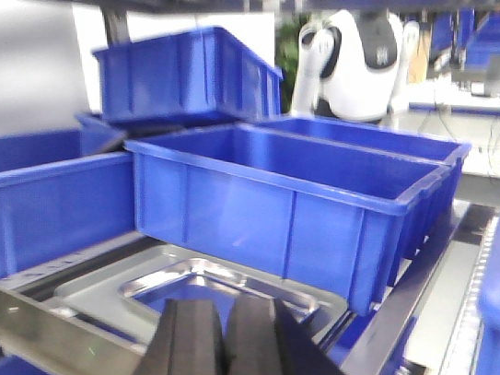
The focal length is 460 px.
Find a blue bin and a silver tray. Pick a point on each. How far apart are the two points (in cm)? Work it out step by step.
Blue bin: pixel (197, 76), depth ~ 98.6 cm
Silver tray: pixel (103, 295), depth ~ 63.5 cm
Gap across the image ~ 42.1 cm
Depth gap = 98.6 - 63.5 = 35.1 cm
Straight-line distance = sqrt(gap across the image**2 + depth gap**2) = sqrt(42.1**2 + 35.1**2) = 54.8 cm
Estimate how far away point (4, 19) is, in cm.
116.6
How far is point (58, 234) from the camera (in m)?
0.746
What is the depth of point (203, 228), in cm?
75.4
